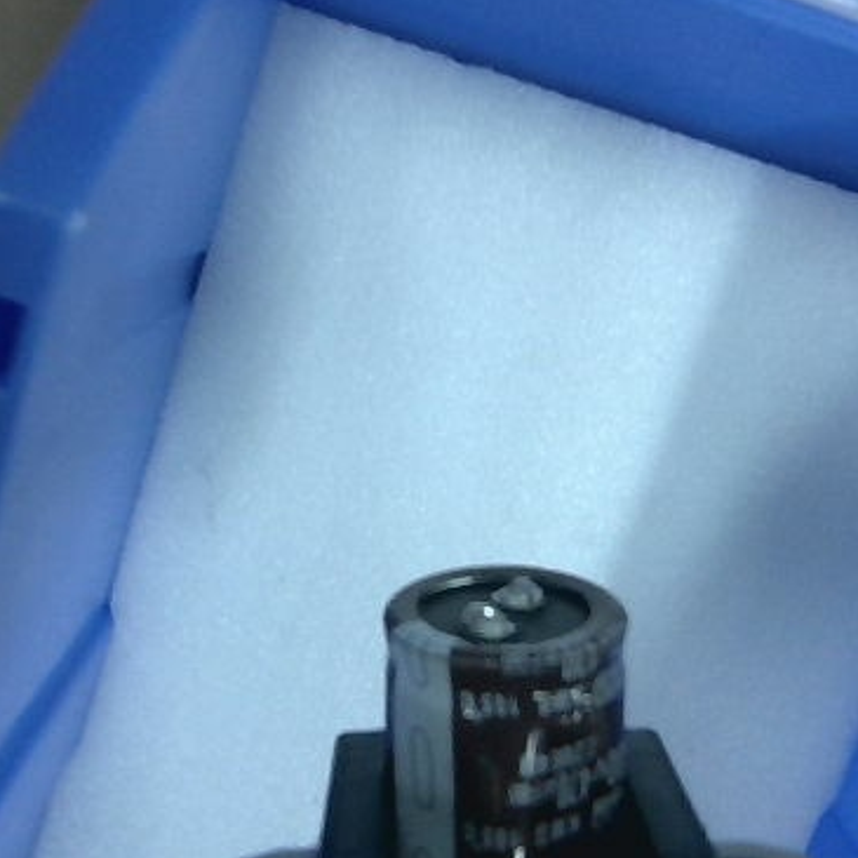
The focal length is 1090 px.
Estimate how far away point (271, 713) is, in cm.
27.8
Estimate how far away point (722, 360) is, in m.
0.266
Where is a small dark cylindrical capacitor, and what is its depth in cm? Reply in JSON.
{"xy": [506, 654], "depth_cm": 13.2}
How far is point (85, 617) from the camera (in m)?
0.260
